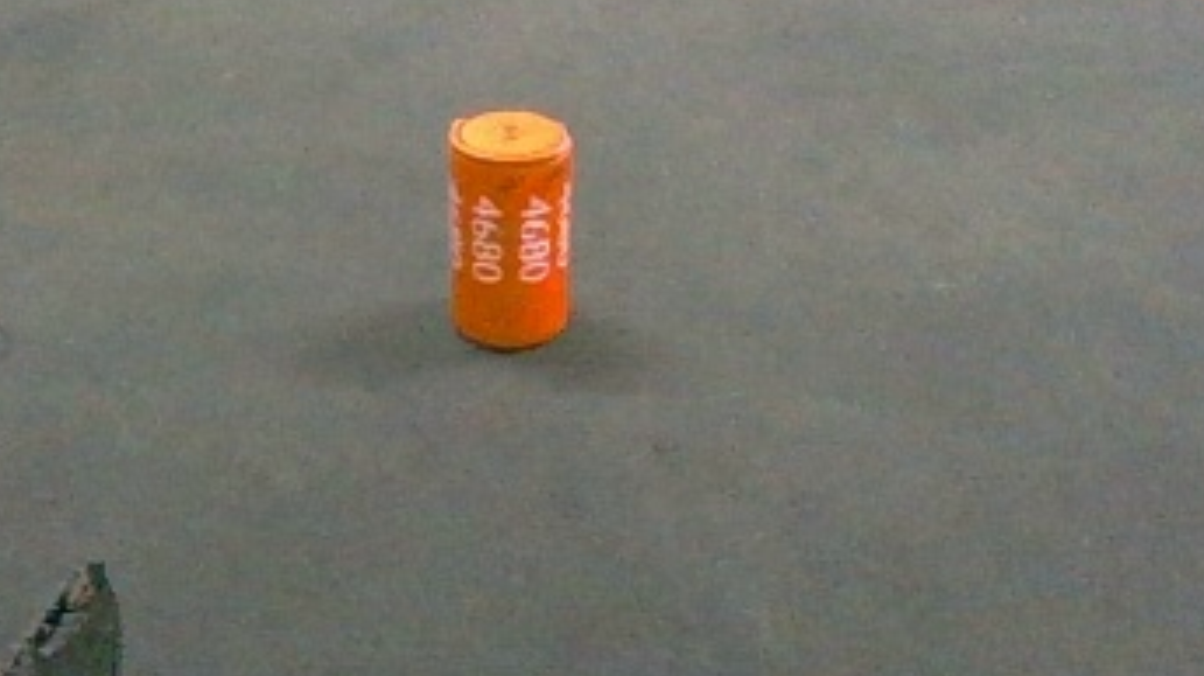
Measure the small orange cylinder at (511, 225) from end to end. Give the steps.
Real size ≈ 8.8 cm
Endpoints: (511, 113), (511, 348)
Size in pixels = 348 − 113 = 235 px
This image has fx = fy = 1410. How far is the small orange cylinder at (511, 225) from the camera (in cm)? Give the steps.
Distance = focal length × real size / size in pixels = 1410 × 8.8 / 235 = 52.8 cm
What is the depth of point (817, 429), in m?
0.497
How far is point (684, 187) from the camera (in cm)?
67.3
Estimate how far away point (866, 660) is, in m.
0.400
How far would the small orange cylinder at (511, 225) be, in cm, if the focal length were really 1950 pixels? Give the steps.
Distance = focal length × real size / size in pixels = 1950 × 8.8 / 235 = 73.0 cm
